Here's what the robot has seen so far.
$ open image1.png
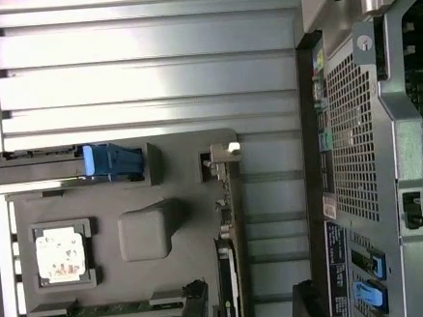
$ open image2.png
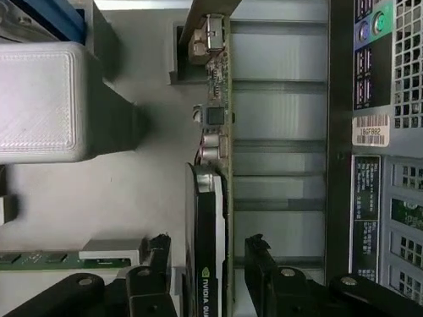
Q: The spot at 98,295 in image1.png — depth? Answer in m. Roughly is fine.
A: 0.37m
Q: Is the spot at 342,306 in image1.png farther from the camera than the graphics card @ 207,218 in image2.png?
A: Yes
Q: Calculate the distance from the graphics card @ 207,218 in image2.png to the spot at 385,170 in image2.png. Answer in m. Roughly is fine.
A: 0.13m
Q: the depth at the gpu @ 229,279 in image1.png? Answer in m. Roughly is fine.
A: 0.29m
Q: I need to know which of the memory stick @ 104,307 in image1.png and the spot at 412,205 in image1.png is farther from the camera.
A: The memory stick @ 104,307 in image1.png
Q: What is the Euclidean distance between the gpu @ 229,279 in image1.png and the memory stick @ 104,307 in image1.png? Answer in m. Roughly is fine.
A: 0.14m
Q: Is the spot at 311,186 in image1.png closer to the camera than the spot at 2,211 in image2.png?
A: No
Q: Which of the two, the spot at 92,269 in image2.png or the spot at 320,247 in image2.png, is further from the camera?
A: The spot at 320,247 in image2.png
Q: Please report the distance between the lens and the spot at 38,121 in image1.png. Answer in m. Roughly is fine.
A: 0.38m
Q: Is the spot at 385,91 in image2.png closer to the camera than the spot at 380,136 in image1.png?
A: Yes
